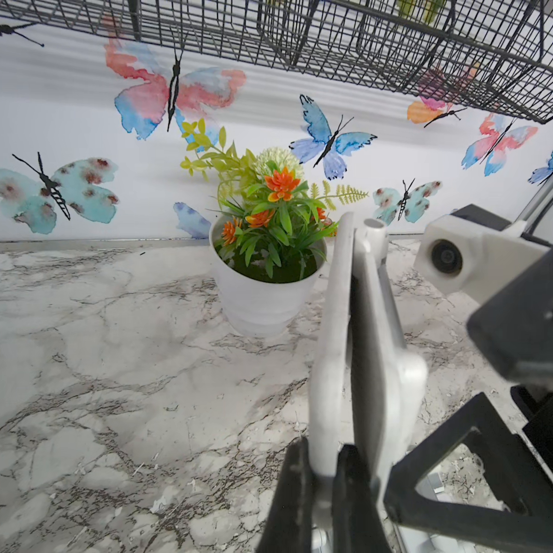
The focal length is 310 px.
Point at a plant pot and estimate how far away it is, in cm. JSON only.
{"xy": [261, 306], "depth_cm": 32.4}
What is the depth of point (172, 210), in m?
0.458
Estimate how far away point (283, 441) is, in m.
0.321
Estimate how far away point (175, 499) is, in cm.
26.8
